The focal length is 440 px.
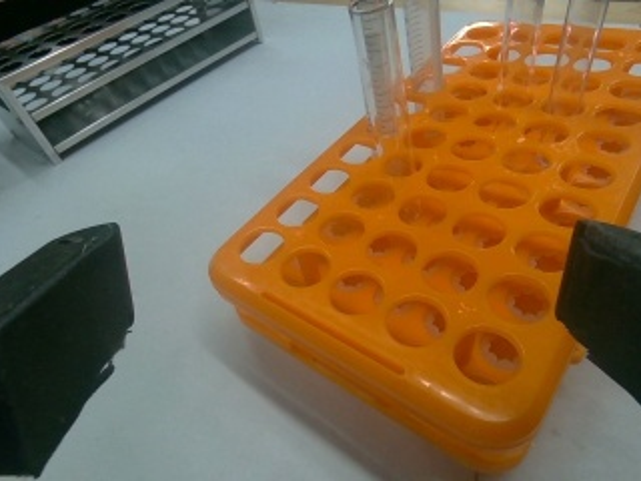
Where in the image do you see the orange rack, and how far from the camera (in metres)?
[489,201], 0.173 metres

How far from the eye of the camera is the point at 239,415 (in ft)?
0.575

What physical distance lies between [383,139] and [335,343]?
3.94 inches

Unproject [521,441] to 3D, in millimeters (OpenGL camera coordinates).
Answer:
(51, -51, -111)

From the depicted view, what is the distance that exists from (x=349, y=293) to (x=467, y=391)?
0.166ft

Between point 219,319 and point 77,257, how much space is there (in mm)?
144

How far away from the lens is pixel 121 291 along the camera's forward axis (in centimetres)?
8.2

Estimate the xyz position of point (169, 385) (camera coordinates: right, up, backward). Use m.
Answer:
(-0.067, -0.064, -0.190)

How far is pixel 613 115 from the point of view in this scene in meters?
0.193

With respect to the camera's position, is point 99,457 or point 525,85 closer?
point 99,457

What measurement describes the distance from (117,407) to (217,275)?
80 millimetres

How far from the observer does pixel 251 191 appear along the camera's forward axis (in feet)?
0.913

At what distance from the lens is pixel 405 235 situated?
0.161 metres

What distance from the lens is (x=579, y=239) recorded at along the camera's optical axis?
0.257ft

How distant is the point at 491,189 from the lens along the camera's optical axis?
0.563ft

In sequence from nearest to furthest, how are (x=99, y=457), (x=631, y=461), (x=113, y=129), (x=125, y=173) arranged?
1. (x=631, y=461)
2. (x=99, y=457)
3. (x=125, y=173)
4. (x=113, y=129)

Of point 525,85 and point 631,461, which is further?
point 525,85

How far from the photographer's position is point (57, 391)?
0.065 m
